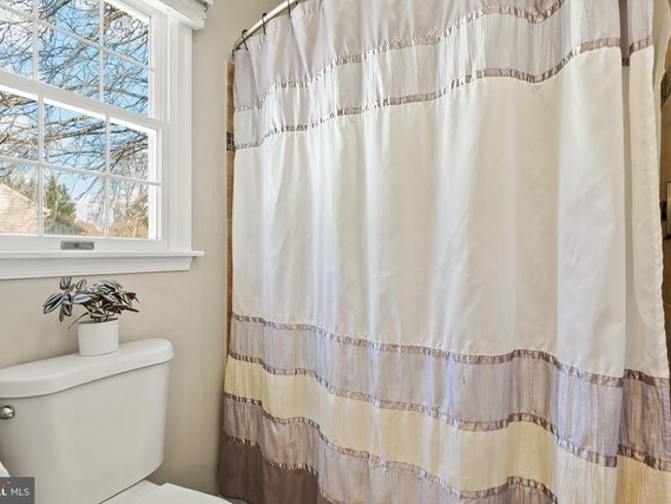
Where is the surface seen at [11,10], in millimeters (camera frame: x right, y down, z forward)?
(-900, -671, 1011)

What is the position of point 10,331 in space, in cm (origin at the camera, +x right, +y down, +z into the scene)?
(-88, 21, 98)

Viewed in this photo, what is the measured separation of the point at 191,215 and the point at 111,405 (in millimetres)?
706

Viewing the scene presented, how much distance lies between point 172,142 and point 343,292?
861 mm

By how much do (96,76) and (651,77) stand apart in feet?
4.99

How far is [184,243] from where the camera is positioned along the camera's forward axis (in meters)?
1.41

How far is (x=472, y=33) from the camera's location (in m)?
0.95

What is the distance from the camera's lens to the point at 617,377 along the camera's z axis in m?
0.78

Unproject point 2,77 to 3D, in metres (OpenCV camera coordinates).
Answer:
(-0.91, -0.48, 1.00)

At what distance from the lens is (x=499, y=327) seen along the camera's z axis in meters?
0.93

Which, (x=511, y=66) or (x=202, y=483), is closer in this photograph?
(x=511, y=66)

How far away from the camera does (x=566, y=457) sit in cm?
84

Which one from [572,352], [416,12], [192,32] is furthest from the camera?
[192,32]

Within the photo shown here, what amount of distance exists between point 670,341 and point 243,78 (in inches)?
71.2

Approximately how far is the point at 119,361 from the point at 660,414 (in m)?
1.32

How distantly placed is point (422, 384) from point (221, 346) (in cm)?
89

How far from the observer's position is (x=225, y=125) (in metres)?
1.55

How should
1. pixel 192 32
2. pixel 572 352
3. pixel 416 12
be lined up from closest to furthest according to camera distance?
pixel 572 352 < pixel 416 12 < pixel 192 32

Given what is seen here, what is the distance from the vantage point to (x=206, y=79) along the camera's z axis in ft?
4.85

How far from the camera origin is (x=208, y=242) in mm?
1502

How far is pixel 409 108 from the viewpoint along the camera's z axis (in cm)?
107

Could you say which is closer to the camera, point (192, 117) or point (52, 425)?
point (52, 425)

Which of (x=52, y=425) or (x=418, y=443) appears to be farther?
(x=418, y=443)
